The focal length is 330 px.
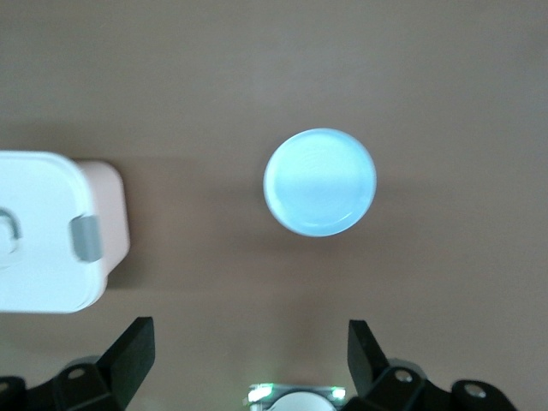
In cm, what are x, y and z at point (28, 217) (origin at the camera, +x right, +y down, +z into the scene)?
(-34.3, 1.4, 45.4)

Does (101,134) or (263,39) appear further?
(101,134)

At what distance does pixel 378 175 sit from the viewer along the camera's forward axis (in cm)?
56.6

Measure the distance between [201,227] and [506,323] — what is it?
0.597 metres

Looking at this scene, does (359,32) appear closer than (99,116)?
Yes

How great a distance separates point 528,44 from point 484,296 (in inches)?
16.79

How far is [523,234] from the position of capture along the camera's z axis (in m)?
0.574

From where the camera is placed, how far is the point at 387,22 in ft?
1.665

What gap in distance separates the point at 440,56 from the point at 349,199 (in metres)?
0.264

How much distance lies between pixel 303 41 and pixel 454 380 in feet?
2.278

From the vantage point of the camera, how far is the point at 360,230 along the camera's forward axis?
59.1 cm

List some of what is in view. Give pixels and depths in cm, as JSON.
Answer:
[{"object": "blue plate", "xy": [319, 181], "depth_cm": 57.2}]

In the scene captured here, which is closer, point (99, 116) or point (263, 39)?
point (263, 39)

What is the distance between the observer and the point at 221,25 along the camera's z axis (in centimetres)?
52.3

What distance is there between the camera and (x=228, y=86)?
0.546 metres

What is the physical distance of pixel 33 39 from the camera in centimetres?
54.6

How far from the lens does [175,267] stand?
632 mm

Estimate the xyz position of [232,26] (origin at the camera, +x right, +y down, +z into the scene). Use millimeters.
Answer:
(-69, -286, 522)
